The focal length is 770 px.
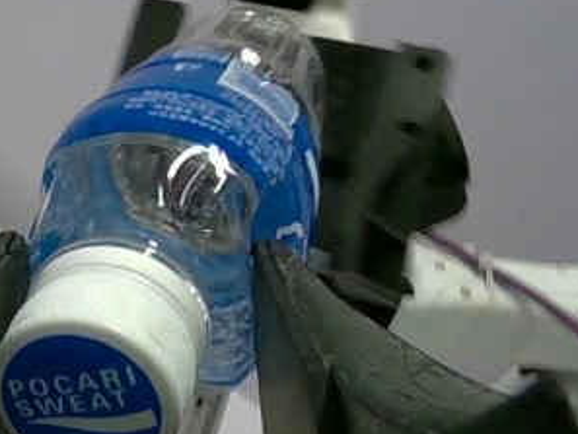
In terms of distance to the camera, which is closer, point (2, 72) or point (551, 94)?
point (551, 94)

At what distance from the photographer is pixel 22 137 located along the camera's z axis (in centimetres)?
83.1

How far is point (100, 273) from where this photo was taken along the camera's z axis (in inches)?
4.60

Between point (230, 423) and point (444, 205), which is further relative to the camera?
point (444, 205)

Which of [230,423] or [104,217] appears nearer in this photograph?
[230,423]

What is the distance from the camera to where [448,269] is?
47.3cm

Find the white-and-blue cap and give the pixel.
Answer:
(102, 386)

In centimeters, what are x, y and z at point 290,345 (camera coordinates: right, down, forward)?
(0.0, 1.7, 10.3)

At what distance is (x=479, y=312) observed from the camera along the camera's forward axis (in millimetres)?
466

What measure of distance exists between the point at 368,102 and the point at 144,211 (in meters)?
0.19

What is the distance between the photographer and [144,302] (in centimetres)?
10.8

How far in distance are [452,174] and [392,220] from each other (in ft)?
0.37

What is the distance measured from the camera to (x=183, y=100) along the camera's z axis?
150 millimetres

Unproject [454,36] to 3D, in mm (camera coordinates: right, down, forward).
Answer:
(152, -170, 735)

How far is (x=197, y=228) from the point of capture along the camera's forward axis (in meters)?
0.14

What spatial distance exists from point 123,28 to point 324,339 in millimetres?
738

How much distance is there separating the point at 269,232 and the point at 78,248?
4.5 centimetres

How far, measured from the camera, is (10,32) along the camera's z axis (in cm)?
79.2
